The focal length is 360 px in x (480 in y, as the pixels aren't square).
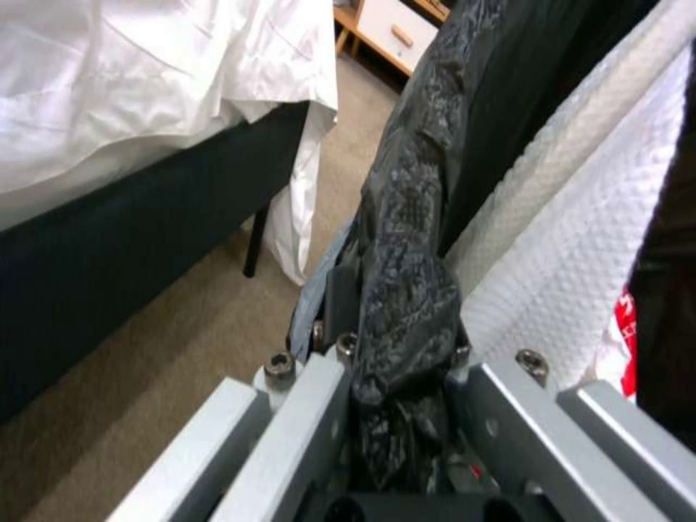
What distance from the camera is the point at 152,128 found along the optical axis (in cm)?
31.5

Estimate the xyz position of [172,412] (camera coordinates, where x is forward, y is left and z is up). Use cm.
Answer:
(57.8, 28.5, -18.8)

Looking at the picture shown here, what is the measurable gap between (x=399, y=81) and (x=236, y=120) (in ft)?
6.042

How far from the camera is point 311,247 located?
0.954 metres

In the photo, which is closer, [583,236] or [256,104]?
[583,236]

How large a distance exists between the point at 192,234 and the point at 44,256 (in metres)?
0.190

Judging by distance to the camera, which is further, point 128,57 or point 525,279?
point 128,57

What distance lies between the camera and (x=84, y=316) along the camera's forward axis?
366 millimetres

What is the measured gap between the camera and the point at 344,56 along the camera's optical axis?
199.1 cm

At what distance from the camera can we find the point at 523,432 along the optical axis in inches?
2.89

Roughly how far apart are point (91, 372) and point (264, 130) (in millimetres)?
400

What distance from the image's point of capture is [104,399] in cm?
54.8

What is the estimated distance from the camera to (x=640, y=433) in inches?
2.77

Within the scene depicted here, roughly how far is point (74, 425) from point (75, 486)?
2.67 inches

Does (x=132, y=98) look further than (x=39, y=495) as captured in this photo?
No

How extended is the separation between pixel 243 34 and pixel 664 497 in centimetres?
42.7

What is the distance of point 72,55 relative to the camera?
24.0 centimetres

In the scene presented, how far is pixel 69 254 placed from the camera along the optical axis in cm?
31.9

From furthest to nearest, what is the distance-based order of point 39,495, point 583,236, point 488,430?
point 39,495
point 583,236
point 488,430

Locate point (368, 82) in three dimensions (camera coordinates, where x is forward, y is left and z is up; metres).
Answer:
(1.900, -0.119, 0.711)

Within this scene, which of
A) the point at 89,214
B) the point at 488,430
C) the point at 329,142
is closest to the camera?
the point at 488,430

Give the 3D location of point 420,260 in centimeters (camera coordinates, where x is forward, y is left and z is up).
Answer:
(9.9, -2.1, 0.0)

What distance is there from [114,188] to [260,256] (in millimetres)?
516
